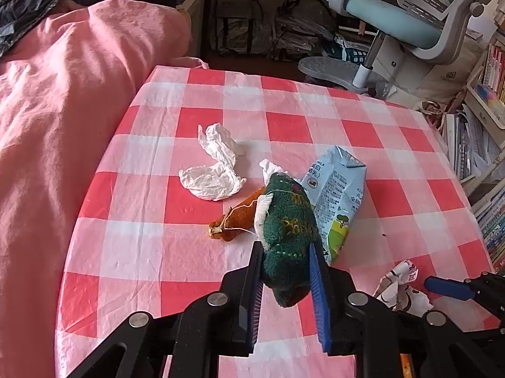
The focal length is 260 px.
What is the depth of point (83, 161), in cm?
21.4
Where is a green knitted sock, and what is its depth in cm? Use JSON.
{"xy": [287, 242], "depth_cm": 10.8}
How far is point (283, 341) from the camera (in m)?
0.177
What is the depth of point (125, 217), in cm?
20.3
